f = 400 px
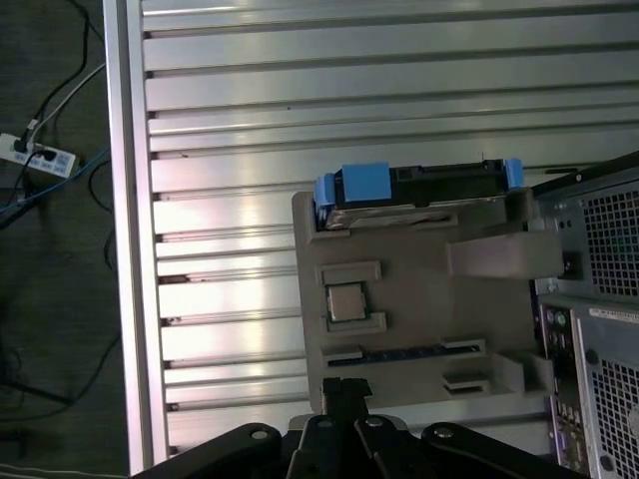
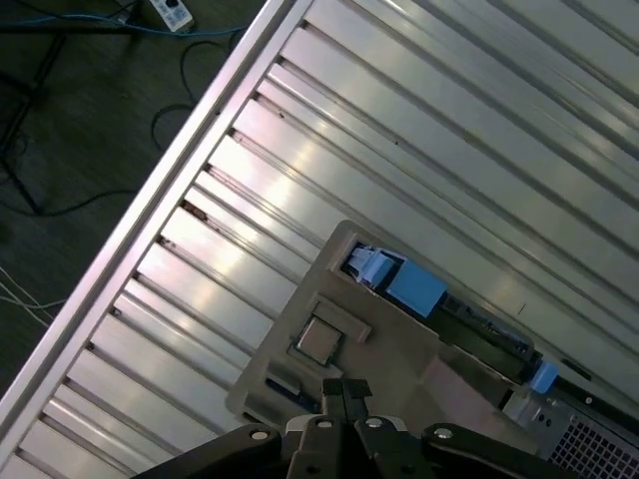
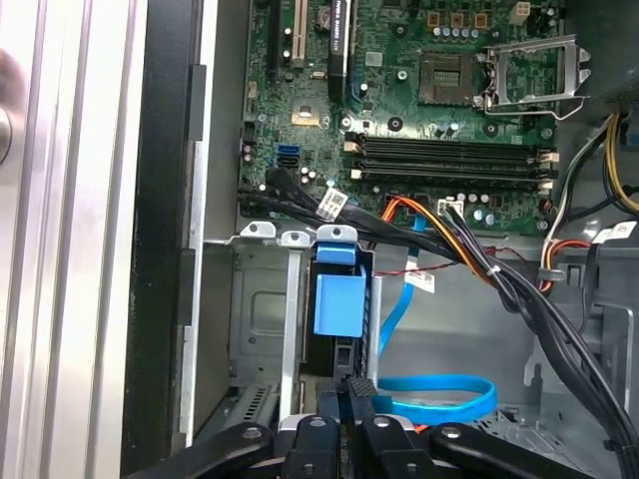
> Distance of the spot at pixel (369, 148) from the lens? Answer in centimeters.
30.2
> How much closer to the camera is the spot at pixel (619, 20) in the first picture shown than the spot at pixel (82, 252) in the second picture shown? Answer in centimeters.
79.2
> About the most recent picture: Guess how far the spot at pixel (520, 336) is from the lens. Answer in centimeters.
32.5
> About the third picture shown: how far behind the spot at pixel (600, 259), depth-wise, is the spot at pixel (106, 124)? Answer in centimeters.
9.4
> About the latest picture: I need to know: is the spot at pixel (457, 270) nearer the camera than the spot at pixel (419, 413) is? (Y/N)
N
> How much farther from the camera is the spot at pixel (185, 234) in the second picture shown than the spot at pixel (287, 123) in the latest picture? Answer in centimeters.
5.3
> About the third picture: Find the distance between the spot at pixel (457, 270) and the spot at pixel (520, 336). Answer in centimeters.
7.5
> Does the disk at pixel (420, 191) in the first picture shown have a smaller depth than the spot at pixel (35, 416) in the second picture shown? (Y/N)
Y
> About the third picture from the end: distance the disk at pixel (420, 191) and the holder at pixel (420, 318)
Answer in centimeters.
18.0
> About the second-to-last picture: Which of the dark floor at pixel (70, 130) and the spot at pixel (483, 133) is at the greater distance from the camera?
dark floor at pixel (70, 130)
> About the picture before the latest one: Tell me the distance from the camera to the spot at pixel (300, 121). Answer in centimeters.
36.9
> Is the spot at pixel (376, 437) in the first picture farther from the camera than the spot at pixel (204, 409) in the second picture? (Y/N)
N
